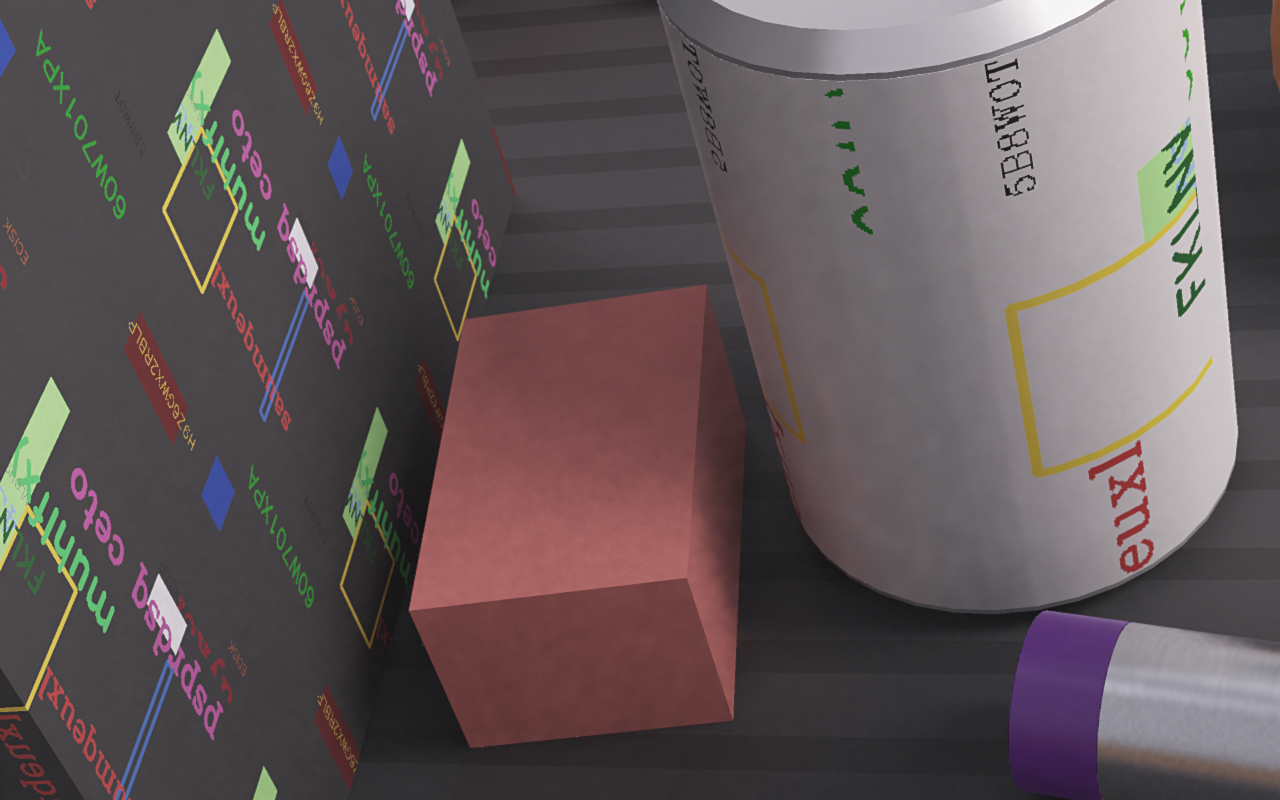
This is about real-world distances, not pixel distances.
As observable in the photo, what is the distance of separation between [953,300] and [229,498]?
0.107m

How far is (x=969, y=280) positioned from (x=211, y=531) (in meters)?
0.111

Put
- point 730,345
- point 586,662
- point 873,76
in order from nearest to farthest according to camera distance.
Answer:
point 873,76 → point 586,662 → point 730,345

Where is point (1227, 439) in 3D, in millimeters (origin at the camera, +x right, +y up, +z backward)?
(92, -6, -351)

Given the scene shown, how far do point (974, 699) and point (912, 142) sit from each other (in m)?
0.096

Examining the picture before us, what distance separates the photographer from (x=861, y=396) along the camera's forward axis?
32.4cm

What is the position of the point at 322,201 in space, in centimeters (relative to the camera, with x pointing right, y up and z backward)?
(-5.2, 3.2, -36.6)

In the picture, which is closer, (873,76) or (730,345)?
(873,76)

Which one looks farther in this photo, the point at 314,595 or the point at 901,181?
the point at 314,595

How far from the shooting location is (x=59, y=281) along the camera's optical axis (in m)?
0.281

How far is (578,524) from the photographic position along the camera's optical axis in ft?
1.122

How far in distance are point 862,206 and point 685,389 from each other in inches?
2.75

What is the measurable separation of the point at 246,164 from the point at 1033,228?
12.0 centimetres

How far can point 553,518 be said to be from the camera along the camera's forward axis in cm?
34.4

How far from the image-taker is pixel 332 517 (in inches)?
14.12

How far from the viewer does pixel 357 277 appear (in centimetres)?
37.8

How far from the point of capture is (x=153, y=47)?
312mm

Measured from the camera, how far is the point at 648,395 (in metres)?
0.360

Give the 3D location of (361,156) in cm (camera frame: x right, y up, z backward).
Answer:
(-4.8, 4.2, -38.5)

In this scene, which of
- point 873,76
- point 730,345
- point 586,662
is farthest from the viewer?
point 730,345

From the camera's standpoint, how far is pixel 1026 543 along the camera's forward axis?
0.336m

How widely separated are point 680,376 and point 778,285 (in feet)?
0.151
